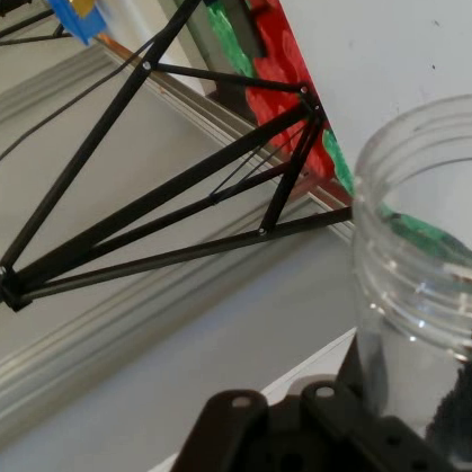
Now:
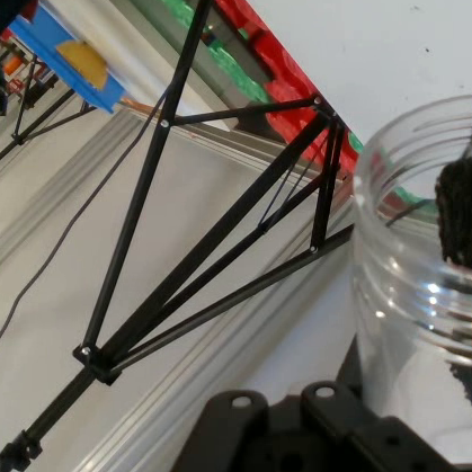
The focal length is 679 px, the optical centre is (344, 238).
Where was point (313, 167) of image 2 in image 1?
[279, 155]
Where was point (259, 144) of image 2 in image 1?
[229, 118]
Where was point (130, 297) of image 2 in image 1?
[59, 231]
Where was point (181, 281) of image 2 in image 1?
[120, 226]
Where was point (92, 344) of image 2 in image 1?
[9, 265]
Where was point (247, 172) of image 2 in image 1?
[208, 143]
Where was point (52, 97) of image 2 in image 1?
[27, 12]
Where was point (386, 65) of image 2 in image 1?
[388, 72]
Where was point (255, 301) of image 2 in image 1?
[186, 268]
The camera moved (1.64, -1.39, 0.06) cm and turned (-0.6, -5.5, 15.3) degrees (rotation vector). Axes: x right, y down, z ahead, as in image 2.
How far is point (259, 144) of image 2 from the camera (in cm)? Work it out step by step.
In image 1: (229, 118)
Lens distortion: small
Corrected for the turn = (229, 118) rotated by (0.6, 5.5, -15.3) degrees = (266, 138)
Disparity in x = 266 - 259 = 7 px, too small to triangulate
Estimated depth ≈ 148.2 cm
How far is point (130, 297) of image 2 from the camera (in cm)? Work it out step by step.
In image 1: (59, 231)
Lens distortion: small
Corrected for the turn = (59, 231) rotated by (0.6, 5.5, -15.3) degrees = (139, 289)
Disparity in x = 139 - 130 = 9 px, too small to triangulate
Estimated depth ≈ 154.1 cm
